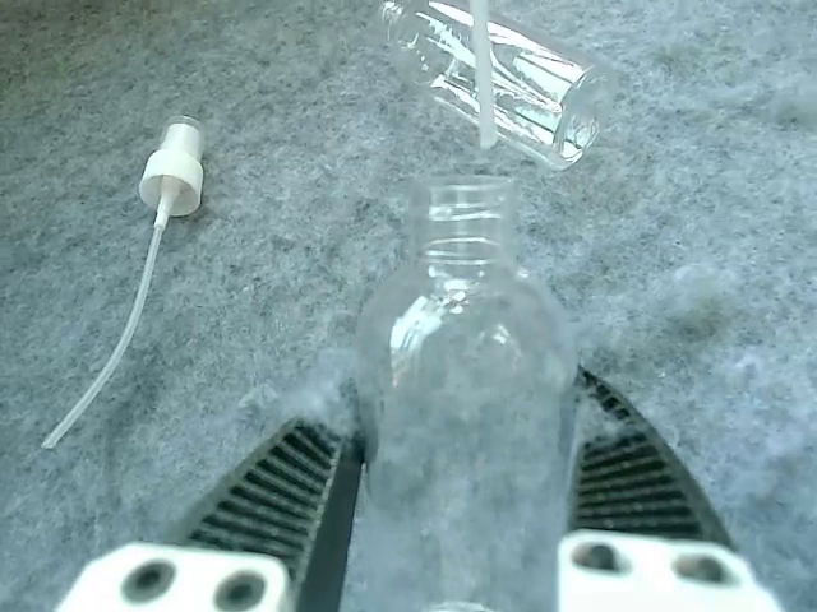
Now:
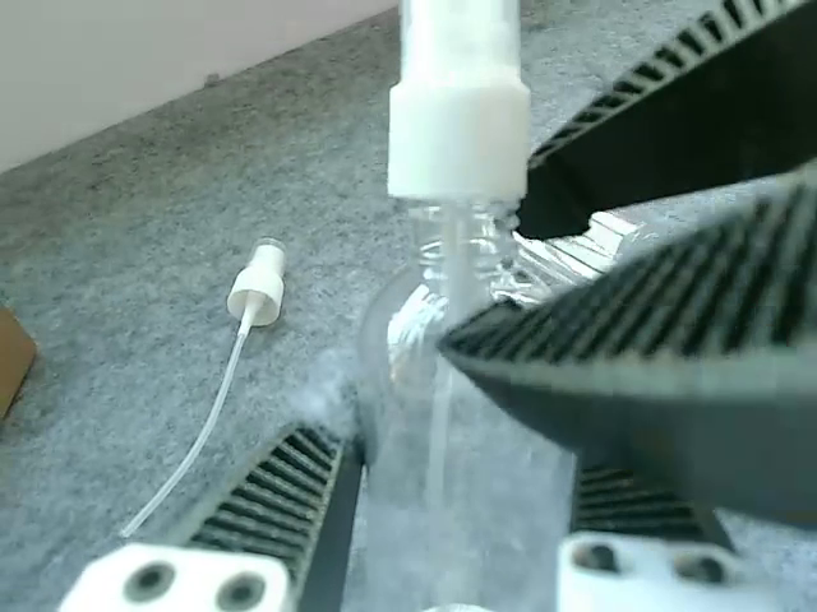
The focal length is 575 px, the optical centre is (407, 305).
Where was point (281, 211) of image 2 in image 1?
[196, 84]
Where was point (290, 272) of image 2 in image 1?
[211, 153]
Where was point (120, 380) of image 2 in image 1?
[34, 286]
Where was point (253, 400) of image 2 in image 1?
[181, 296]
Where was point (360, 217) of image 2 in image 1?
[285, 85]
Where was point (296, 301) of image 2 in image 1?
[220, 186]
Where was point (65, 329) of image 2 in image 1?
out of view
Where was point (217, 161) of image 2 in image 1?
[118, 31]
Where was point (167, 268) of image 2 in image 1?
[74, 159]
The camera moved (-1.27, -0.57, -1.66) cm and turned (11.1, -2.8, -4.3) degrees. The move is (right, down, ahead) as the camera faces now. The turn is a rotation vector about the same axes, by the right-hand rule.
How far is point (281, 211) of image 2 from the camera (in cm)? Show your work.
In image 1: (196, 84)
Lens distortion: small
Without the rotation = (196, 84) rotated by (-11.1, 2.8, 4.3) degrees = (250, 194)
Shift in x = 250 - 281 = -31 px
Pixels from centre = 250 - 407 = -157 px
Depth = (focal length × move right - pixels from centre × move ahead) / shift = (575 × (-1.27) - (-157) × (-1.66)) / (-31) = (-730.25 - 260.62) / (-31) = -990.87 / (-31) = 32.0 cm
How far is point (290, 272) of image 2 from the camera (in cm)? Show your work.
In image 1: (211, 153)
Lens distortion: small
Without the rotation = (211, 153) rotated by (-11.1, 2.8, 4.3) degrees = (255, 257)
Shift in x = 255 - 290 = -35 px
Pixels from centre = 255 - 407 = -152 px
Depth = (focal length × move right - pixels from centre × move ahead) / shift = (575 × (-1.27) - (-152) × (-1.66)) / (-35) = (-730.25 - 252.32) / (-35) = -982.57 / (-35) = 28.1 cm
